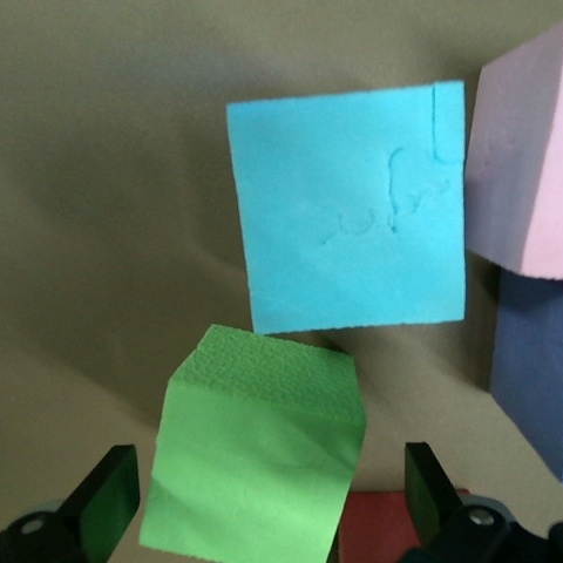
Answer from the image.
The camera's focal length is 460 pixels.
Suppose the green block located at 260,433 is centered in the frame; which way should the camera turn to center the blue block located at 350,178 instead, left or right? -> Right.
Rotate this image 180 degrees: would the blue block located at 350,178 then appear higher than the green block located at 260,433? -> No.
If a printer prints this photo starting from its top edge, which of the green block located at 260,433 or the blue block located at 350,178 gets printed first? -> The blue block.
